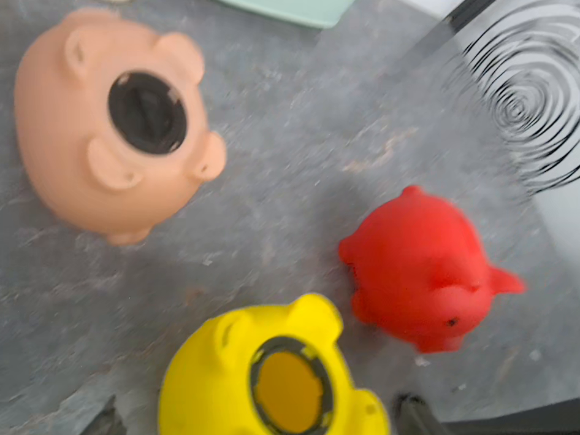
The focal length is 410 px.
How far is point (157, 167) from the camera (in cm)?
20.9
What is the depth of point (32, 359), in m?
0.223
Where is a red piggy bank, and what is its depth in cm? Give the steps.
Pixel: (425, 277)
Opposite edges: (366, 323), (474, 228)
Apparent span = √((474 - 366)² + (323 - 228)²) = 144 px
Physical span ≈ 11.1 cm
Distance = focal length · physical span / apparent span = 410 · 11.1 / 144 = 31.6 cm
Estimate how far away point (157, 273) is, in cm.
28.0
